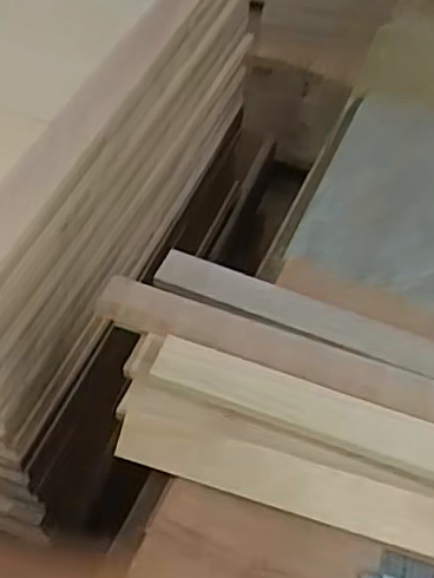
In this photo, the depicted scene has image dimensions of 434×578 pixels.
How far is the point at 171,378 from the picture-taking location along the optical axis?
1.142 feet

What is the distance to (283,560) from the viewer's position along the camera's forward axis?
12.48 inches

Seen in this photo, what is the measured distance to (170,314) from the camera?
0.377 m

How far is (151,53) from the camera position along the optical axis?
0.474 meters

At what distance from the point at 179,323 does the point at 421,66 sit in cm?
37.0

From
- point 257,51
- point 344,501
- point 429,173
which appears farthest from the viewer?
point 257,51

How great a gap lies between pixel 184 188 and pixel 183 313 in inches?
11.65

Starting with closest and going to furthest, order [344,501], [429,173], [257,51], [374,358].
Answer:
[344,501] < [374,358] < [429,173] < [257,51]

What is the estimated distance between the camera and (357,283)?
431 mm

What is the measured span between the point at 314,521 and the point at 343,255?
0.182 meters

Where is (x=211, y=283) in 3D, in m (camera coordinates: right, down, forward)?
(-0.003, -0.003, 0.407)

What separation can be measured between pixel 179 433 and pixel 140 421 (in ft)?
0.066

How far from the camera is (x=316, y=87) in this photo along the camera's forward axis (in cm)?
135.4

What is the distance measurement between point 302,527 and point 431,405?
0.089 meters

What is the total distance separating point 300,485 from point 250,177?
62.2cm

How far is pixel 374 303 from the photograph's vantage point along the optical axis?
415mm

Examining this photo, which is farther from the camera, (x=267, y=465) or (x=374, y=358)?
(x=374, y=358)

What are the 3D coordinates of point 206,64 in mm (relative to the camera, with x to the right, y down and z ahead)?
(-8, -190, 591)

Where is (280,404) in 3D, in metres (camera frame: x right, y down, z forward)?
(0.031, 0.057, 0.344)

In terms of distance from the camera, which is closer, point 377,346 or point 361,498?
point 361,498

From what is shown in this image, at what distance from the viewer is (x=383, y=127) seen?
0.545 metres

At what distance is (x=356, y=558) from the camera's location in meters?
0.315
